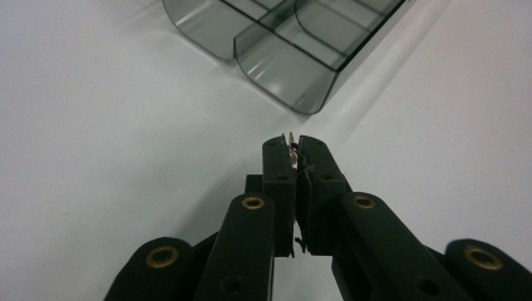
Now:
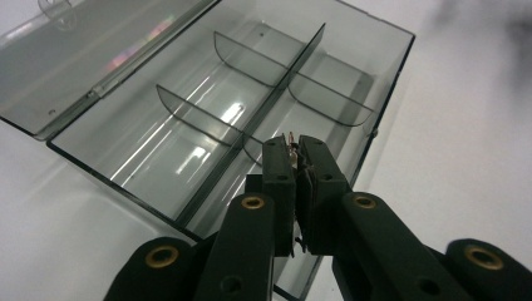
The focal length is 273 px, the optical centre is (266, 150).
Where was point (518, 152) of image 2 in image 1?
out of view
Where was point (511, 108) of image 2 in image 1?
out of view
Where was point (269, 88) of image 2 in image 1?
out of view
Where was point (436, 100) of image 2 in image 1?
[481, 11]
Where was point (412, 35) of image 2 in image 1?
out of view
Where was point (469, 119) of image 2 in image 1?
[515, 29]
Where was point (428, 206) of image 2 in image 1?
[458, 86]
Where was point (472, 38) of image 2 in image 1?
out of view
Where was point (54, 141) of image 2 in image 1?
out of view
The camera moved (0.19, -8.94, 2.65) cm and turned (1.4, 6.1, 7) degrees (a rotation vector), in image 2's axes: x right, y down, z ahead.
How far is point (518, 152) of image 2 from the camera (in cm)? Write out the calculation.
In image 1: out of view, so can't triangulate
Depth by eye ~ 20.4 cm
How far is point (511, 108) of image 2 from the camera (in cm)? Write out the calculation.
In image 1: out of view, so can't triangulate
Depth by eye ~ 22.6 cm
